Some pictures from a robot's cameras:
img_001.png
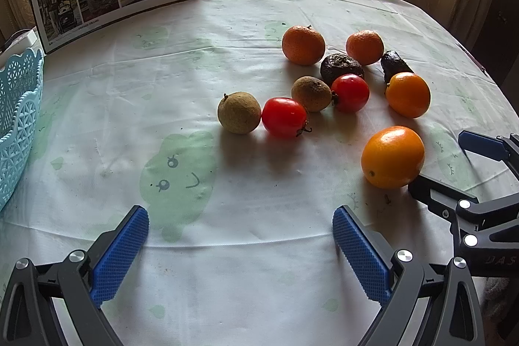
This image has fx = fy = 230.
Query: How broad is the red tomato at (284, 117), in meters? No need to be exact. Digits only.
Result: 0.03
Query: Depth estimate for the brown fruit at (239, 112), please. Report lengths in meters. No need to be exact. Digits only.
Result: 0.13
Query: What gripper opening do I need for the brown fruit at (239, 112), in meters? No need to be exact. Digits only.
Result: 0.03
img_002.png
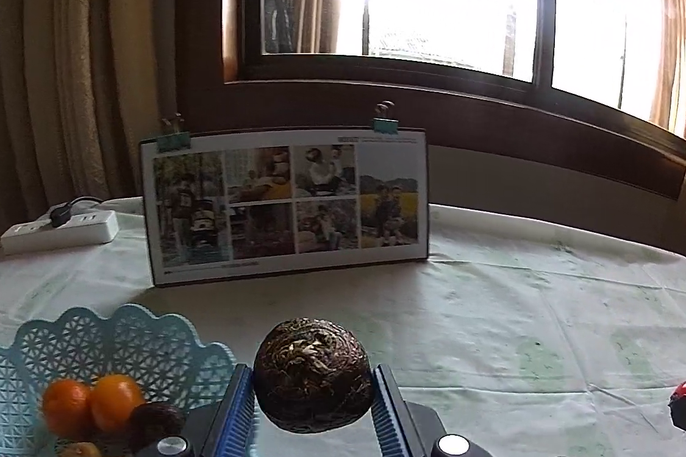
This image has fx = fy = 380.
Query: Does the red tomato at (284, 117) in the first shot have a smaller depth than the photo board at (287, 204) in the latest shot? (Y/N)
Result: Y
